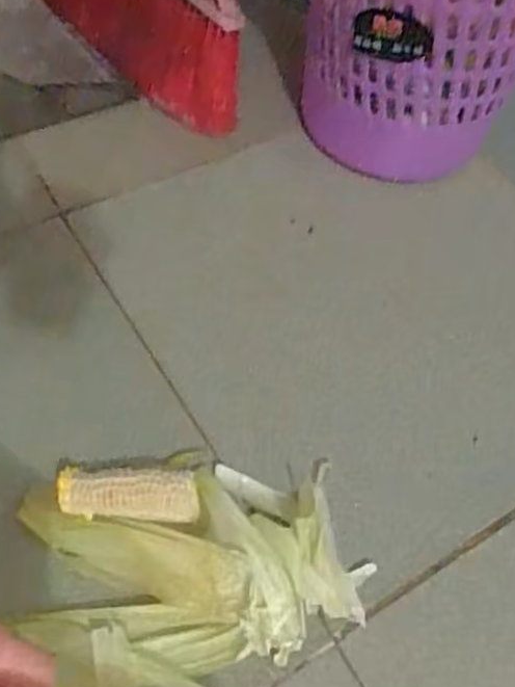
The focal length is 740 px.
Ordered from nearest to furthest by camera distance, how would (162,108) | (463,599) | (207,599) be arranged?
(207,599) → (463,599) → (162,108)

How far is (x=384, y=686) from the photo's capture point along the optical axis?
0.461 metres

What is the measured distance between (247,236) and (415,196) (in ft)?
0.513

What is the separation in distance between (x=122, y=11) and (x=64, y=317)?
0.368 m

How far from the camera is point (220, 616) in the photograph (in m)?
0.446

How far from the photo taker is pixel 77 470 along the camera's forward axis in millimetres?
488

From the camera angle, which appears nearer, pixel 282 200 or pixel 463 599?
pixel 463 599

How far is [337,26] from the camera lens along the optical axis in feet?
2.012

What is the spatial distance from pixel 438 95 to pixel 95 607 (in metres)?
0.466

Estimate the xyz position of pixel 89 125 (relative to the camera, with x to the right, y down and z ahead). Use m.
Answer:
(-0.161, -0.209, 0.697)

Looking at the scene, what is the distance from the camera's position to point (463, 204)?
2.158 ft

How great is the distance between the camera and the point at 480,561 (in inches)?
20.15

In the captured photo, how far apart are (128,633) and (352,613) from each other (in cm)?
14.1

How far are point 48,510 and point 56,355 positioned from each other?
128 millimetres

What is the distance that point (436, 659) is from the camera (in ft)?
1.560

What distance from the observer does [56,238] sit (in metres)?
0.624

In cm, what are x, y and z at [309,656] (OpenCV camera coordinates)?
(3.2, 19.2, 46.3)

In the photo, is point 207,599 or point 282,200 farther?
point 282,200

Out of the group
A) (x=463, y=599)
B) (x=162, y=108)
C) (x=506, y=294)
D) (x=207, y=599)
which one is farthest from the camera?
(x=162, y=108)

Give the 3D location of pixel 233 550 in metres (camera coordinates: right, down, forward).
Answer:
(-0.015, 0.127, 0.457)

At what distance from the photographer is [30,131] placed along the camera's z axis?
68.2 centimetres

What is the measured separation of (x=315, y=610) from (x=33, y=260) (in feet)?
1.162

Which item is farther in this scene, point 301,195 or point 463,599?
point 301,195
